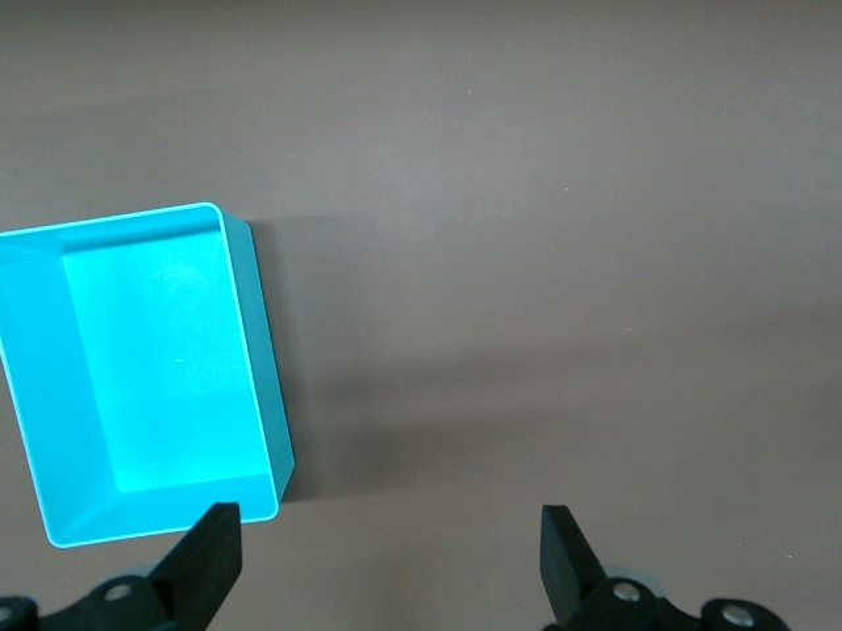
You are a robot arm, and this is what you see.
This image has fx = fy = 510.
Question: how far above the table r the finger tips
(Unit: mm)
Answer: 426 mm

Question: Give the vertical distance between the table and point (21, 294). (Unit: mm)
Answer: 66 mm

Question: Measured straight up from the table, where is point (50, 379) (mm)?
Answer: 54 mm

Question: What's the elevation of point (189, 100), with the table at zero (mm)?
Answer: 0 mm

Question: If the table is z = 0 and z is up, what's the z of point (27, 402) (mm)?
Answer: 90 mm

